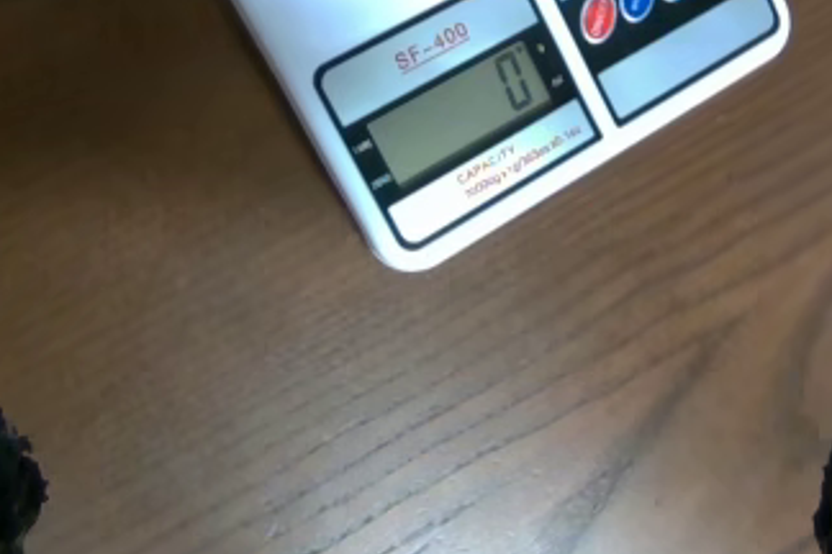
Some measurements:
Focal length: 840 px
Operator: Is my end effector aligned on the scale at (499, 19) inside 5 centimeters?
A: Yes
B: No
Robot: A
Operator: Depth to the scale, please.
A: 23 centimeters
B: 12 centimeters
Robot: A
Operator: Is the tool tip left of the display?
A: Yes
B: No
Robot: A
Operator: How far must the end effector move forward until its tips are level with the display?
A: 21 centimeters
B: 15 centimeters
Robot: B
